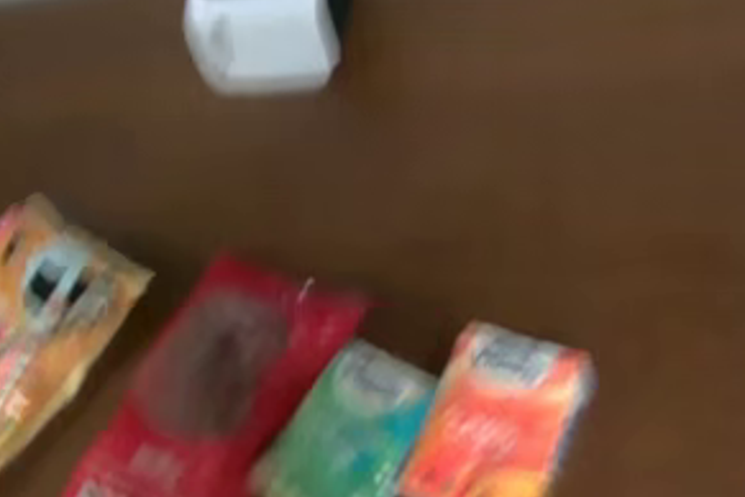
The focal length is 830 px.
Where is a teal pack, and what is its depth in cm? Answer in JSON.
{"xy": [334, 464], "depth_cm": 33.5}
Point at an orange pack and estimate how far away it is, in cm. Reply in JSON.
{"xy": [515, 385], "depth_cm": 33.1}
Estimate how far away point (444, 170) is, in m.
0.45
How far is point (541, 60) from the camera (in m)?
0.48
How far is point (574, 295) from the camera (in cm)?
38.0
